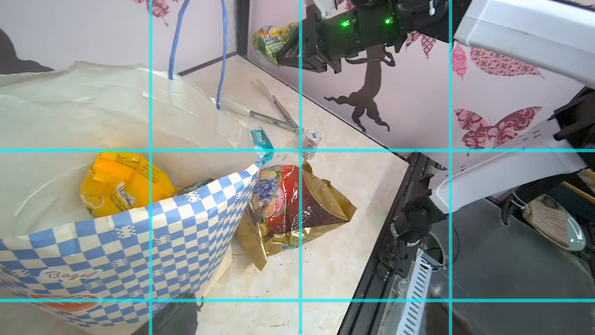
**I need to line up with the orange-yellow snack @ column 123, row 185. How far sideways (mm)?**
Left by 286 mm.

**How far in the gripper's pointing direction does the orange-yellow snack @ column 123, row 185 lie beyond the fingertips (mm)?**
258 mm.

